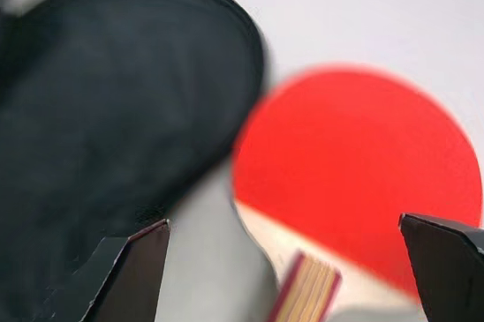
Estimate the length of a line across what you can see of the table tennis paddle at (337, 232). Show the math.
Real size ≈ 13.6 cm
Endpoints: (256, 107), (387, 308)
Apparent size = √((387 − 256)² + (308 − 107)²) = 240 px
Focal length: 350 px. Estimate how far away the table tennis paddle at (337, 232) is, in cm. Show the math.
Depth = focal length × real size / apparent size = 350 × 13.6 / 240 = 19.8 cm
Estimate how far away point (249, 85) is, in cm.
23.5
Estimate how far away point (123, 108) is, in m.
0.219
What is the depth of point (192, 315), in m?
0.182
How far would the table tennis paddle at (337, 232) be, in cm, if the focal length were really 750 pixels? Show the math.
Depth = focal length × real size / apparent size = 750 × 13.6 / 240 = 42.5 cm
